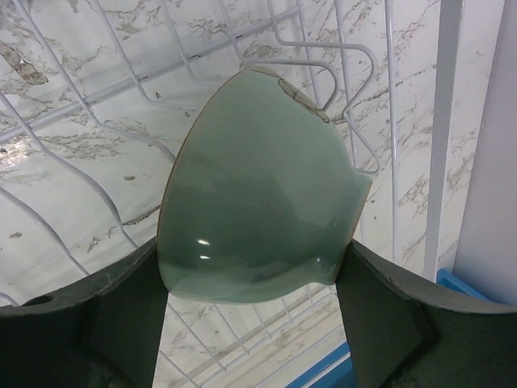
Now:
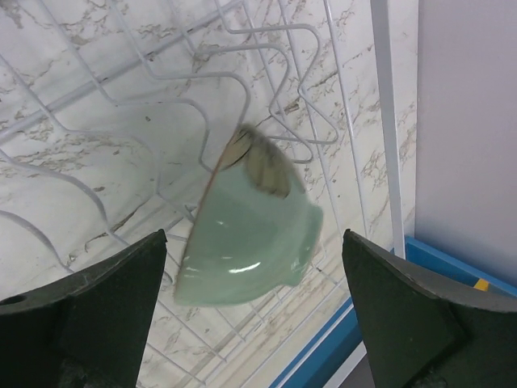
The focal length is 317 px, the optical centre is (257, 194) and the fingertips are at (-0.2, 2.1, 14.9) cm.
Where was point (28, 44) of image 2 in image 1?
[80, 29]
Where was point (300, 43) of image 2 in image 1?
[357, 55]
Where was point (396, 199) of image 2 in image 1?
[434, 227]
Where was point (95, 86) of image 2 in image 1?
[134, 83]
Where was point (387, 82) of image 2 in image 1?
[445, 104]
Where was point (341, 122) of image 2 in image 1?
[390, 141]
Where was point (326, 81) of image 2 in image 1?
[381, 96]
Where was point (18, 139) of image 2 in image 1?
[60, 121]
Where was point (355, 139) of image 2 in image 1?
[401, 161]
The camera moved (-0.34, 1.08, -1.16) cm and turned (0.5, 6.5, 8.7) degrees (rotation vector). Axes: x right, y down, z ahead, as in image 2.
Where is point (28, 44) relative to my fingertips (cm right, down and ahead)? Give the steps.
Same point in image 1: (80, 29)
Lens distortion: small
With the camera's turn undone = (80, 29) rotated by (-0.5, -6.5, -8.7) degrees = (5, 53)
Disparity in x = 5 - 28 = -23 px
Pixels from centre = 5 - 257 = -252 px
Depth = (focal length * move right - pixels from centre * move ahead) / disparity = (317 * (-0.34) - (-252) * (-1.16)) / (-23) = (-107.78 - 292.32) / (-23) = -400.1 / (-23) = 17.4 cm
Right of the camera = (x - centre x) * depth / focal length = (28 - 257) * 17.4 / 317 = -12.6 cm
Down from the camera = (y - centre y) * depth / focal length = (44 - 194) * 17.4 / 317 = -8.2 cm
Offset = (right, down, depth) - fingertips = (-12.6, -8.2, 17.4) - (-0.2, 2.1, 14.9) = (-12.4, -10.3, 2.5) cm
Would the fingertips close on that exact spot? no
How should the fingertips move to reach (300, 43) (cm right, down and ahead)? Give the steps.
Same point in image 1: (357, 55)
Lens distortion: small
With the camera's turn undone = (357, 55) rotated by (-0.5, -6.5, -8.7) degrees = (297, 51)
Disparity in y = 51 - 43 = 8 px, too small to triangulate
Estimated depth ≈ 27.5 cm
Right of the camera ≈ 3.8 cm
Down from the camera ≈ -13.3 cm
Offset = (right, down, depth) - fingertips = (3.8, -13.3, 27.5) - (-0.2, 2.1, 14.9) = (4.0, -15.4, 12.6) cm
Would the fingertips close on that exact spot? no
